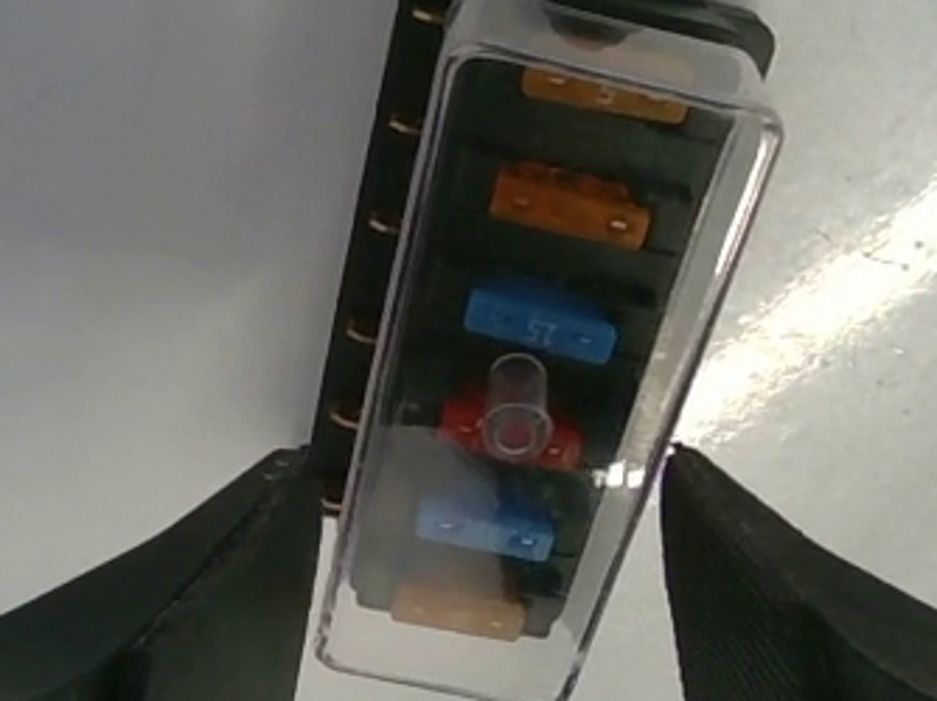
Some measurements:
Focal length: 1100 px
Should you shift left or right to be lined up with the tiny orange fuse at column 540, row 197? Right.
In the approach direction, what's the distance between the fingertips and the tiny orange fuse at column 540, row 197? 1.4 centimeters.
